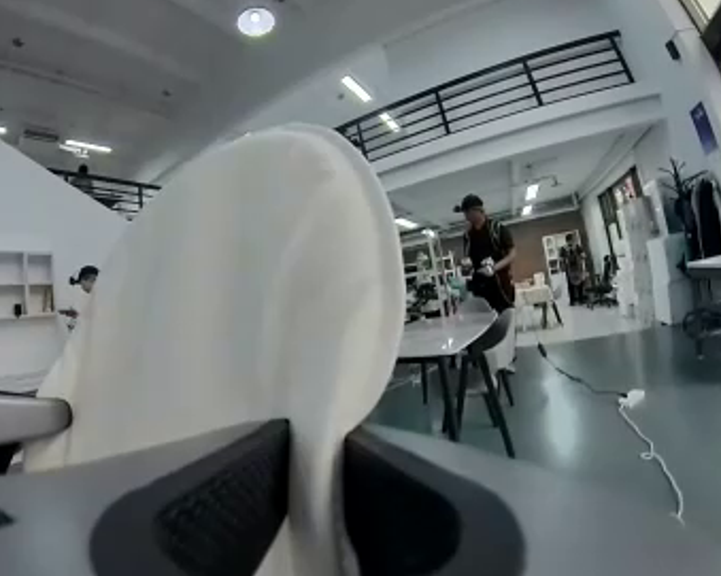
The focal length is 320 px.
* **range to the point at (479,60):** 356.0cm
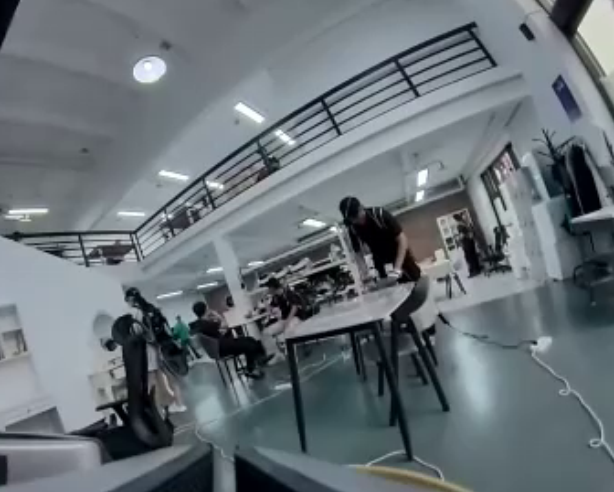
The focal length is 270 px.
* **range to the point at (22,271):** 201.0cm
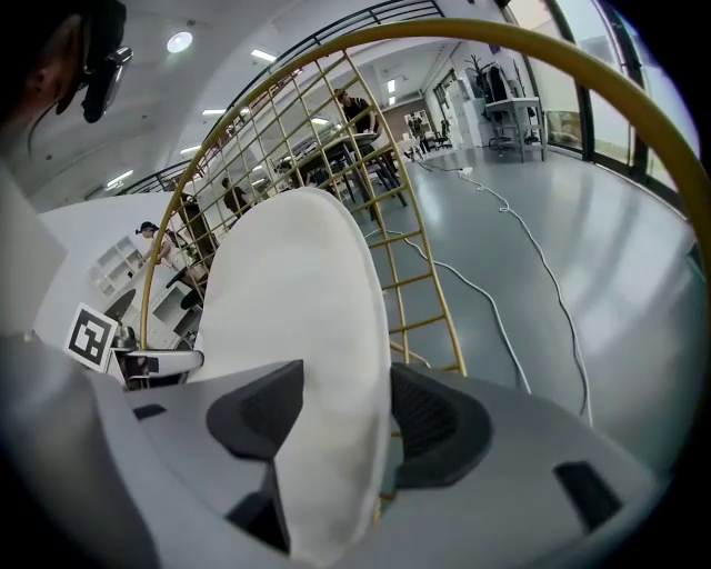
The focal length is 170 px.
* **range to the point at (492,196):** 88.8cm
